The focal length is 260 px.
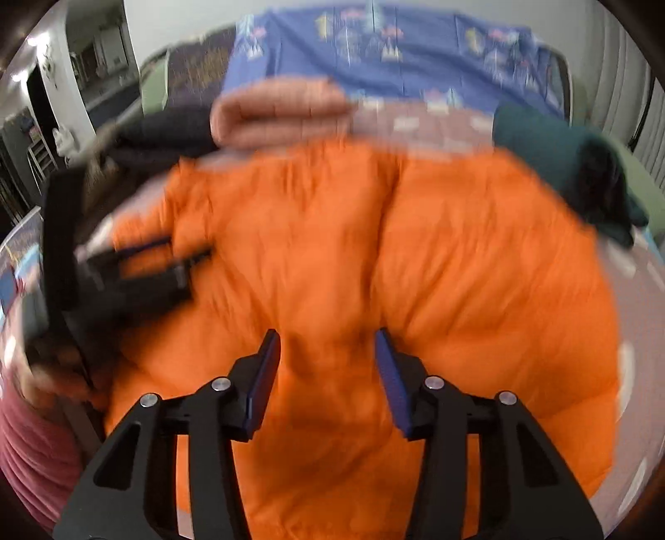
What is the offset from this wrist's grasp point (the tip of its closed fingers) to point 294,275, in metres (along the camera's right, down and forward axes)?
(-0.019, -0.035, 0.006)

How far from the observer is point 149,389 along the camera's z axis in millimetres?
111

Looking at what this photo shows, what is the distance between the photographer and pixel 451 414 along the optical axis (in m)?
0.06

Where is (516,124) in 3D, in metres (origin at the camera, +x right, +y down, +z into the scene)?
(0.312, -0.245, 0.286)

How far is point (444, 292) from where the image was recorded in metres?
0.12

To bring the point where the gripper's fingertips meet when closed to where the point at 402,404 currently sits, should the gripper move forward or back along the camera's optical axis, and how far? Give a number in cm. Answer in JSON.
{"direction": "back", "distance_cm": 5.6}

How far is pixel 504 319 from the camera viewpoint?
105 mm

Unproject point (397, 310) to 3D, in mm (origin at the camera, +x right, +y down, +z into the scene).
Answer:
(34, 19, 120)

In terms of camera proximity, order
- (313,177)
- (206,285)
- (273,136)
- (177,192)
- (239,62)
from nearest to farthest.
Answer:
(206,285), (313,177), (177,192), (273,136), (239,62)

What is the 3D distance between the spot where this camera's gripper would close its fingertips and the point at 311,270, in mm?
39

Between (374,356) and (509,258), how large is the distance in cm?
9.3

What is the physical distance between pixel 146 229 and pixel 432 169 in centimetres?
26.9

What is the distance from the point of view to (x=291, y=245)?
0.15 m

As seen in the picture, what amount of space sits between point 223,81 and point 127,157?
0.82 metres

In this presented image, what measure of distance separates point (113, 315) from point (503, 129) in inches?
21.82

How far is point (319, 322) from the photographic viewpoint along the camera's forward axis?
11.9cm

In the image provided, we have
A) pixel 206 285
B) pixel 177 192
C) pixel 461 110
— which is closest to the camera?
pixel 206 285

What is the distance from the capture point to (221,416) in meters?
0.06

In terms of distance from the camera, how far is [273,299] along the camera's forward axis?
0.442ft

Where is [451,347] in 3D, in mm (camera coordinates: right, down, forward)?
(58, 35, 107)

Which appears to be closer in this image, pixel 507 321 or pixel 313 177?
pixel 507 321

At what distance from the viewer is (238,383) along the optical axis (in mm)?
80

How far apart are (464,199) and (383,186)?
0.180ft

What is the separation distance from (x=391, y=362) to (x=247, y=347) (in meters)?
0.07

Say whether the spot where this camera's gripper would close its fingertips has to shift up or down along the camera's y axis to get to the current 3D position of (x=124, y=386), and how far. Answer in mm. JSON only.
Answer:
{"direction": "down", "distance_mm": 36}

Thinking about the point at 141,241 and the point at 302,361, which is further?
the point at 141,241

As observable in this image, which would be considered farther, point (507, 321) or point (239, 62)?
point (239, 62)
